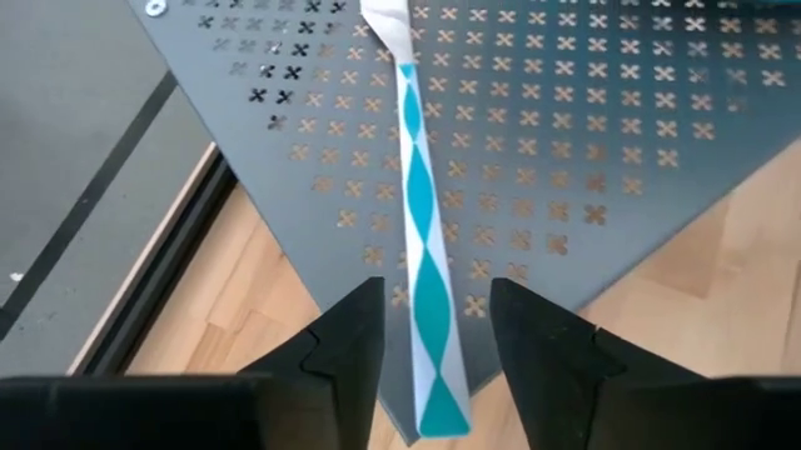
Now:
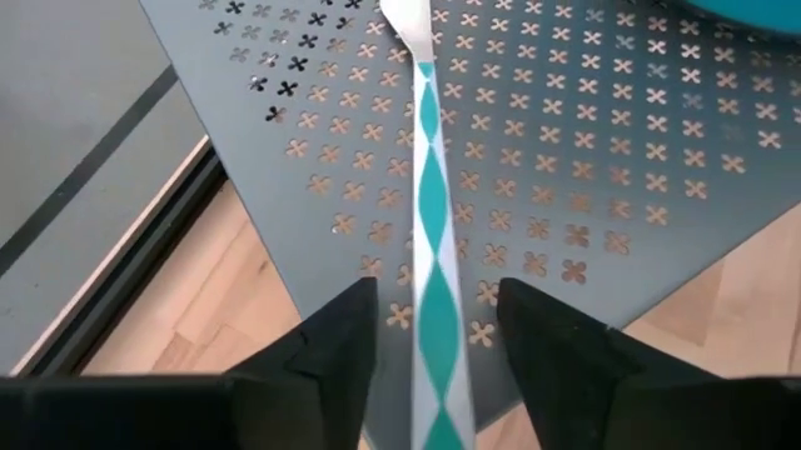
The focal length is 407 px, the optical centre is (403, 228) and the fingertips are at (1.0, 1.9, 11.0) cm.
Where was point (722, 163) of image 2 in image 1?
[694, 131]
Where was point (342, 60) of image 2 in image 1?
[333, 65]
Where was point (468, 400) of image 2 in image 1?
[461, 368]
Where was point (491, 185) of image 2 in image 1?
[477, 171]
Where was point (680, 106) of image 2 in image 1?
[652, 80]
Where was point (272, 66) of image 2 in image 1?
[268, 77]
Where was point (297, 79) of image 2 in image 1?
[293, 87]
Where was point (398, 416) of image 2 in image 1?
[404, 379]
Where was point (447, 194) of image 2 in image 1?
[433, 188]
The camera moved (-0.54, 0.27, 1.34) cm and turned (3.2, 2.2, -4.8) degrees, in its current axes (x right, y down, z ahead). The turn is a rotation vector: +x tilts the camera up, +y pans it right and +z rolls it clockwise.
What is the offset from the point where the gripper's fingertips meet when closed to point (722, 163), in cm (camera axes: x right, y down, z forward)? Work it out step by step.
Same point in image 1: (694, 131)
Lens distortion: small
Corrected for the turn = (694, 131) rotated by (-3.2, -2.2, 4.8) degrees = (674, 180)
Shift in x = 674 - 722 = -48 px
Pixels from centre = 674 - 403 = 271 px
Depth = (focal length * move right - pixels from centre * move ahead) / shift = (407 * (-0.54) - 271 * 1.34) / (-48) = (-219.78 - 363.14) / (-48) = -582.92 / (-48) = 12.1 cm
Right of the camera = (x - centre x) * depth / focal length = (722 - 403) * 12.1 / 407 = 9.5 cm
Down from the camera = (y - centre y) * depth / focal length = (163 - 228) * 12.1 / 407 = -1.9 cm
From the fingertips = (right, down, depth) - fingertips = (9.5, -1.9, 12.1) - (1.0, 1.9, 11.0) = (8.5, -3.8, 1.1) cm
Between the fingers? no
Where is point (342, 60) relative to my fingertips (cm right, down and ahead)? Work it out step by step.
Same point in image 1: (333, 65)
Lens distortion: small
Corrected for the turn = (333, 65) rotated by (-3.2, -2.2, 4.8) degrees = (331, 84)
Shift in y = 84 - 60 = 24 px
Pixels from centre = 84 - 228 = -144 px
Depth = (focal length * move down - pixels from centre * move ahead) / shift = (407 * 0.27 - (-144) * 1.34) / 24 = (109.89 - (-192.96)) / 24 = 302.85 / 24 = 12.6 cm
Right of the camera = (x - centre x) * depth / focal length = (342 - 403) * 12.6 / 407 = -1.9 cm
Down from the camera = (y - centre y) * depth / focal length = (60 - 228) * 12.6 / 407 = -5.2 cm
From the fingertips = (right, down, depth) - fingertips = (-1.9, -5.2, 12.6) - (1.0, 1.9, 11.0) = (-2.9, -7.1, 1.6) cm
Between the fingers? no
